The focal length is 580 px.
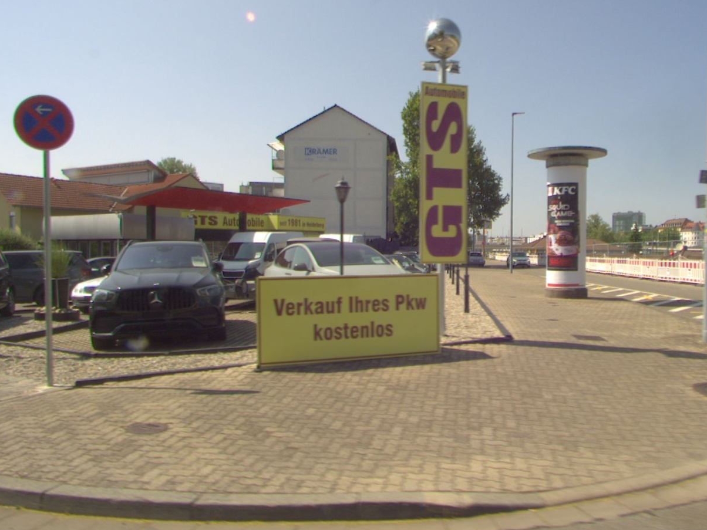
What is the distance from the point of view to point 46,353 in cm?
897

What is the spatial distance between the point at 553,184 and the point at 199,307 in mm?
11750

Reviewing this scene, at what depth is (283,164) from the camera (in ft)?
191

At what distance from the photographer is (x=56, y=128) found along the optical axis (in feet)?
22.9

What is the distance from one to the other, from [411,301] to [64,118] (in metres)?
4.56

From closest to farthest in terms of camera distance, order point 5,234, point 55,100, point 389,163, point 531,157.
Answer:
point 55,100 < point 531,157 < point 5,234 < point 389,163

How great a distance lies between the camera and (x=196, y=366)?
296 inches

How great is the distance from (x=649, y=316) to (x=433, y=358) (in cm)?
733

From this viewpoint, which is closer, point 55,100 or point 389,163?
point 55,100

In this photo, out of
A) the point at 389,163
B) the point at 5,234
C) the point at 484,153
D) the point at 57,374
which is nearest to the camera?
the point at 57,374

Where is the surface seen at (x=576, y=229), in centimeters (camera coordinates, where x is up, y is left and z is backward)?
(102, -664, -1650)

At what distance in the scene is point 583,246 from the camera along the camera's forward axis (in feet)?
54.5

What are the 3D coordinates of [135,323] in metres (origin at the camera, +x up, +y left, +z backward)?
(-0.83, 3.17, -9.01)

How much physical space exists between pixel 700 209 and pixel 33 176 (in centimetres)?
4537

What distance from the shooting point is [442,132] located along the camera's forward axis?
8494 mm

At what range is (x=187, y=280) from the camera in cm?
949

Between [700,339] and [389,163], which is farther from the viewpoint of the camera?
[389,163]

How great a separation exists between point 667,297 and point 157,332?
16574 millimetres

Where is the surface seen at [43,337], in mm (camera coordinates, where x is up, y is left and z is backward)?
(-1257, 5549, -11291)

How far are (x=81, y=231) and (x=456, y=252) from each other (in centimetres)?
3014

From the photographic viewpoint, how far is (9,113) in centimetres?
701

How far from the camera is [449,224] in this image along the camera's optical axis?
28.1 feet

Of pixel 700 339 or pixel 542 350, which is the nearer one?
pixel 542 350
